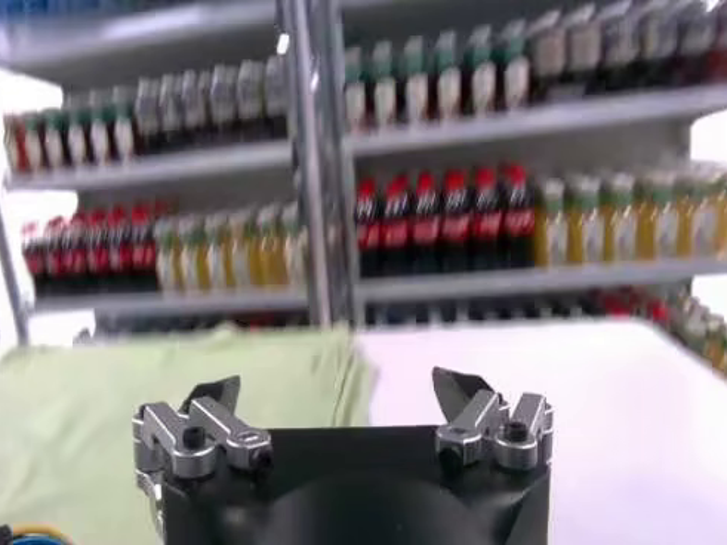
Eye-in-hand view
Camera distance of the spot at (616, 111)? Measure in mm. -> 906 mm from the camera.
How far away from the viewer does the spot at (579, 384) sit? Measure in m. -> I'd say 0.390 m.
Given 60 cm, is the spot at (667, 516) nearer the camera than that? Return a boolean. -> True
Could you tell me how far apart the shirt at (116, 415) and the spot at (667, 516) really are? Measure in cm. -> Straight line: 37.7 cm.
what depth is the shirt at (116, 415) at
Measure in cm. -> It's 37.8 cm away.
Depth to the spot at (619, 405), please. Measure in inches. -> Close to 14.3 in.
